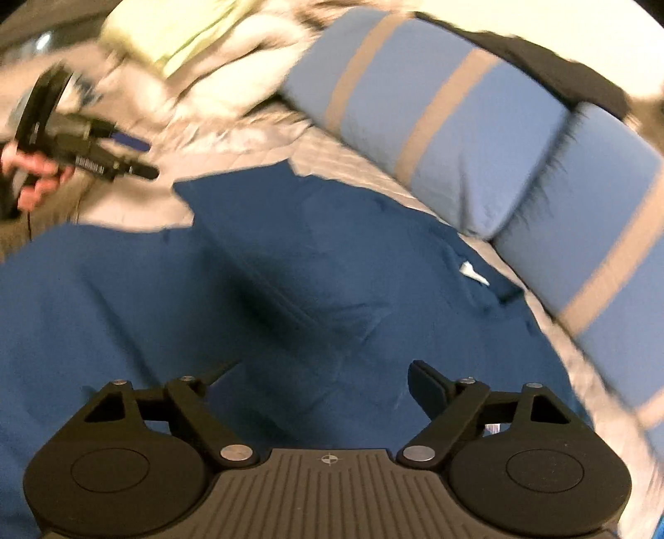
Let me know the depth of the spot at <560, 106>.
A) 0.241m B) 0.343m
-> B)
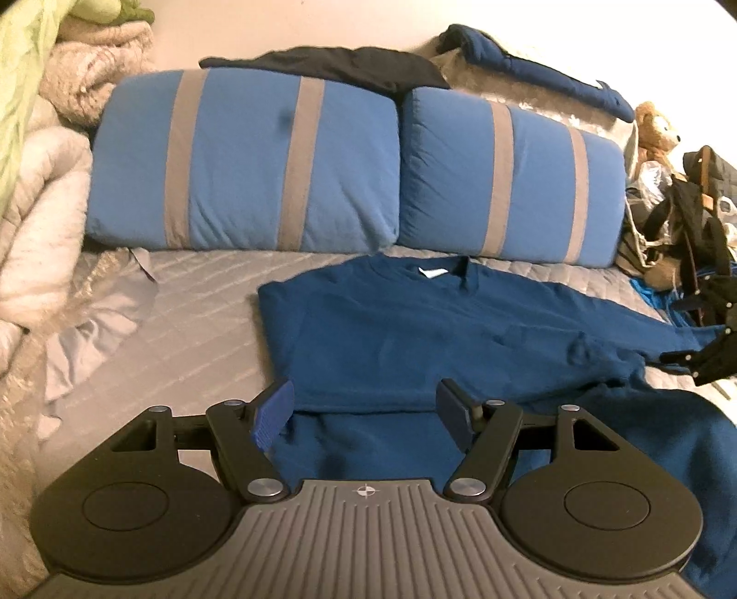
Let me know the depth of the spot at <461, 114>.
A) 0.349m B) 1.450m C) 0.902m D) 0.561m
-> D)
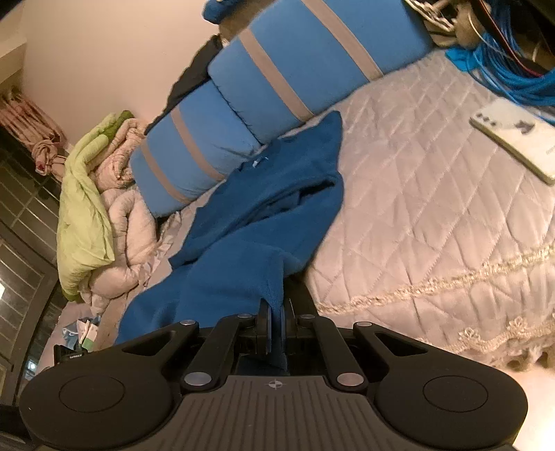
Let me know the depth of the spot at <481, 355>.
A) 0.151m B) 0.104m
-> A)
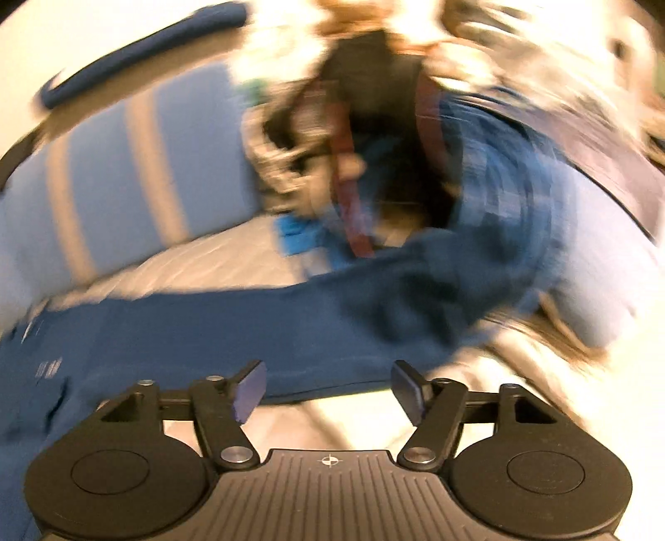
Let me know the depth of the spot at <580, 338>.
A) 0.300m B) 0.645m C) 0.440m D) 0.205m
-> D)
